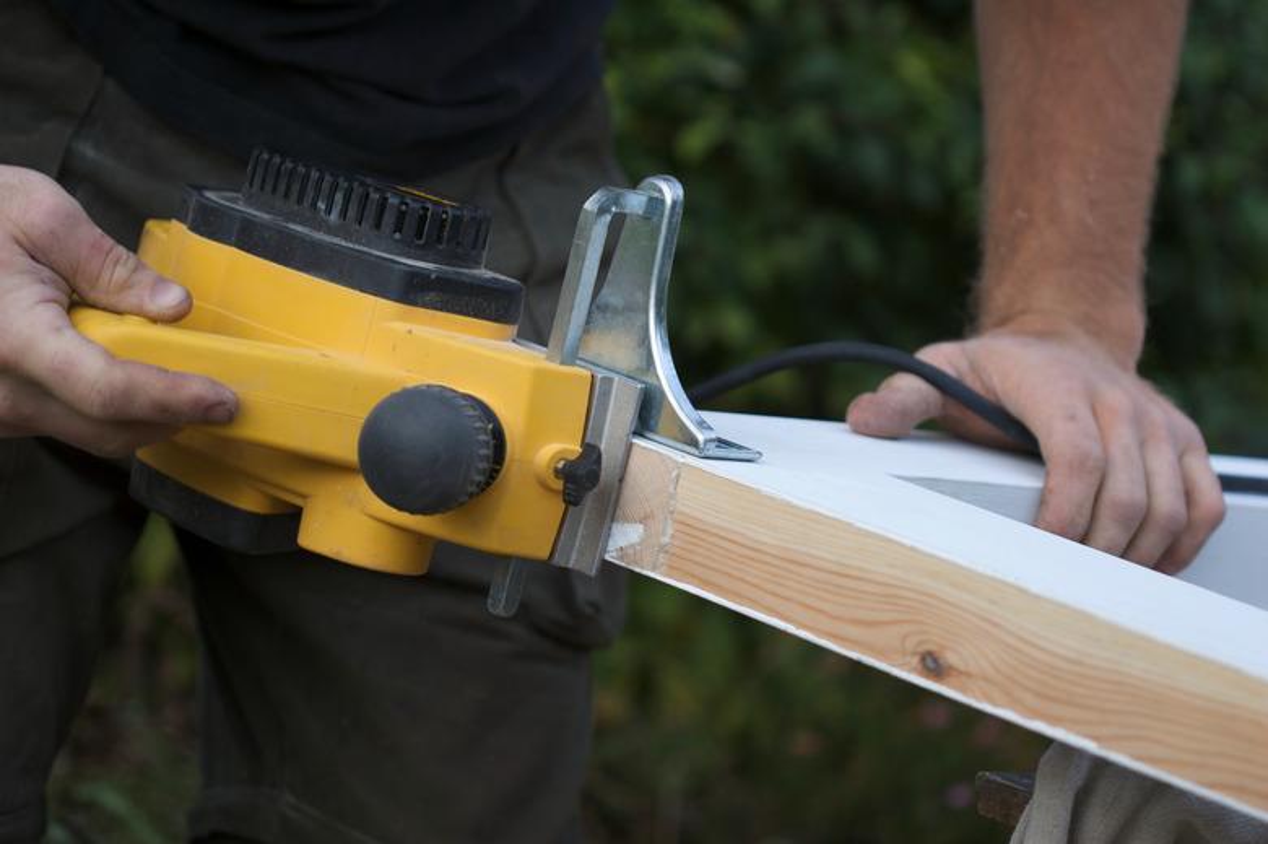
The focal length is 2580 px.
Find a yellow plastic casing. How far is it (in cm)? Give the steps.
Location: (330, 397)
Edges: (72, 309), (560, 495)
Span in pixels = sqrt((560 - 72)^2 + (495 - 309)^2) = 522 px
Real span: about 24.6 cm
Depth = focal length * real span / span in pixels = 2580 * 24.6 / 522 = 121.6 cm
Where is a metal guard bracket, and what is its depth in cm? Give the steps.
Location: (634, 313)
Edges: (602, 189), (670, 446)
Span in pixels = sqrt((670 - 602)^2 + (446 - 189)^2) = 266 px
Real span: about 12.7 cm
Depth = focal length * real span / span in pixels = 2580 * 12.7 / 266 = 123.2 cm
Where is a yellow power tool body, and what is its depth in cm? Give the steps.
Location: (394, 376)
Edges: (77, 327), (740, 454)
Span in pixels = sqrt((740 - 77)^2 + (454 - 327)^2) = 675 px
Real span: about 32.1 cm
Depth = focal length * real span / span in pixels = 2580 * 32.1 / 675 = 122.7 cm
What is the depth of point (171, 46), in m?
1.495
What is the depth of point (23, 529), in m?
1.495
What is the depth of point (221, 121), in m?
1.516
